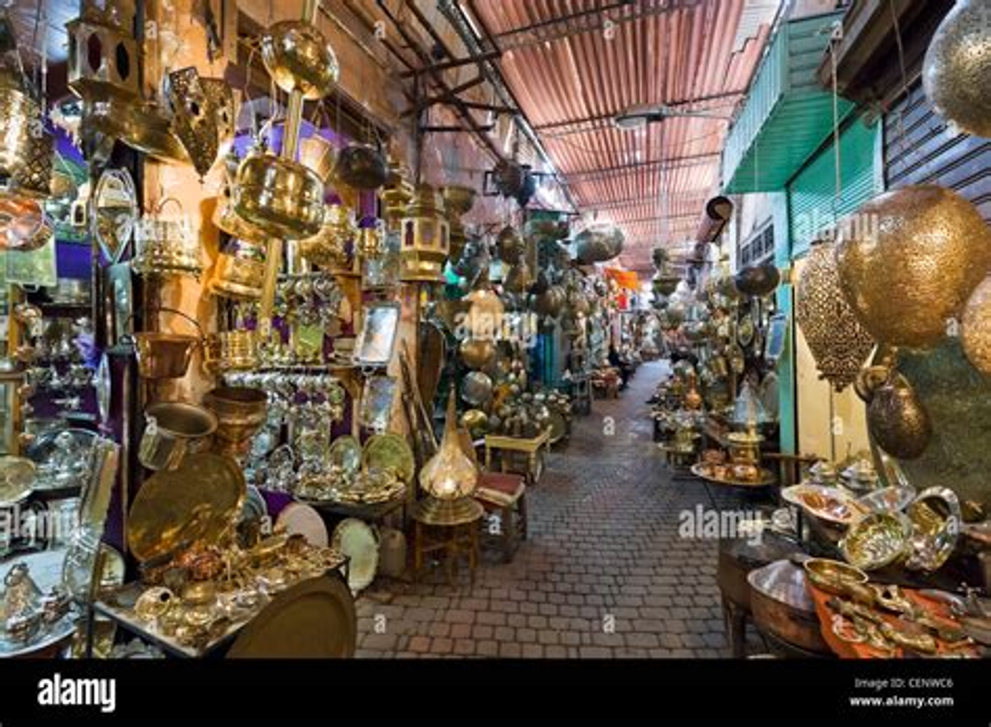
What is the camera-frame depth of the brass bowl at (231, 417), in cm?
165.7
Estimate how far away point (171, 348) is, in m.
1.479
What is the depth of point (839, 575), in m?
1.511
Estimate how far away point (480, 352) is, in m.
3.734
